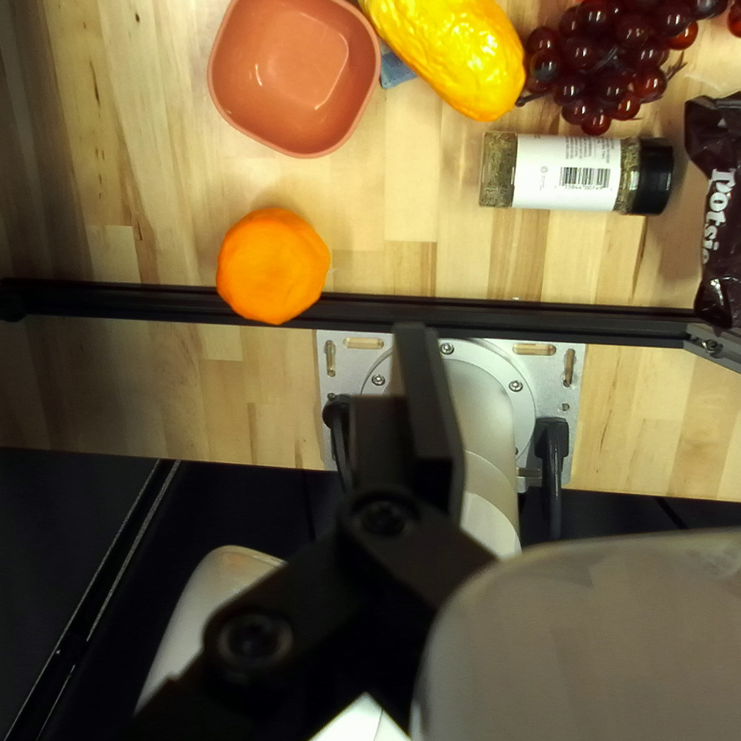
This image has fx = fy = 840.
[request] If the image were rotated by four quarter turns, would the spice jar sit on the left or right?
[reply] right
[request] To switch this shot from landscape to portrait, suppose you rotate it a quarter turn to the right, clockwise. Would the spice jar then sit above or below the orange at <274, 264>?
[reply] below
